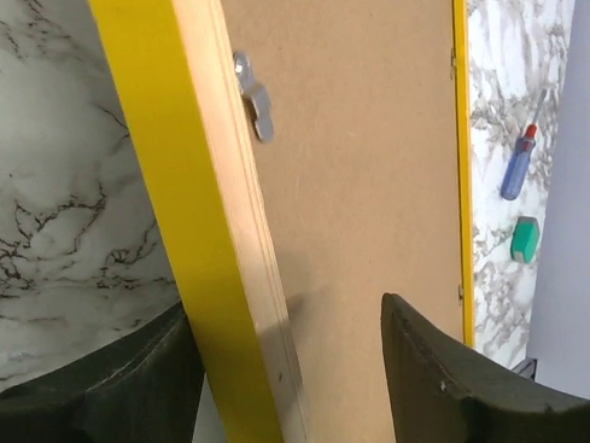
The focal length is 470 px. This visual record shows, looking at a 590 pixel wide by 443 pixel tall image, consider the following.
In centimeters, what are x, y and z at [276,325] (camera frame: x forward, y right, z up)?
(12.5, -0.5, -2.8)

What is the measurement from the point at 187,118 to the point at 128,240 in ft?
0.33

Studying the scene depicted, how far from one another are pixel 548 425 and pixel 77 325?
0.554ft

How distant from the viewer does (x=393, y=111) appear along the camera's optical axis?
28.8cm

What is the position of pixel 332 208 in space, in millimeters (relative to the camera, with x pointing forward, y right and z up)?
(230, 18, 6)

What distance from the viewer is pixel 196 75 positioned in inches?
3.89

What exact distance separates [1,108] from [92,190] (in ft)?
0.12

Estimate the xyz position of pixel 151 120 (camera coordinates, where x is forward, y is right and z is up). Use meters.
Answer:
(0.104, -0.031, 0.022)

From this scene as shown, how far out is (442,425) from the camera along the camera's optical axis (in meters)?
0.07

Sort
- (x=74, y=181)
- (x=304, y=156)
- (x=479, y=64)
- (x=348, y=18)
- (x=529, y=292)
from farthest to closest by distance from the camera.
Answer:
(x=529, y=292) → (x=479, y=64) → (x=348, y=18) → (x=304, y=156) → (x=74, y=181)

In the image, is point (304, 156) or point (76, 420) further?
point (304, 156)

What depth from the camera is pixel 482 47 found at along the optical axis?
44.0 cm

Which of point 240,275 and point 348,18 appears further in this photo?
point 348,18

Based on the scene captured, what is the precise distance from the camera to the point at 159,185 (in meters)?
0.11

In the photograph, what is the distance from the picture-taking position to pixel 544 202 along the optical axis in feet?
2.31

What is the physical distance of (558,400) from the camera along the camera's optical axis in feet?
0.22

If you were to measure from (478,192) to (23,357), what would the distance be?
430 mm

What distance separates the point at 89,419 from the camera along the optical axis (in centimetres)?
6.9

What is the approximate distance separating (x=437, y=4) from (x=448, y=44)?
1.40 inches

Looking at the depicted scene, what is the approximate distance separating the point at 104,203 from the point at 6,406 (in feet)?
0.41

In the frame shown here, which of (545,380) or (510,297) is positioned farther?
(545,380)

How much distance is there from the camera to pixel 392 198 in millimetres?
292

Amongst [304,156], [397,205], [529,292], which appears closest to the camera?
[304,156]
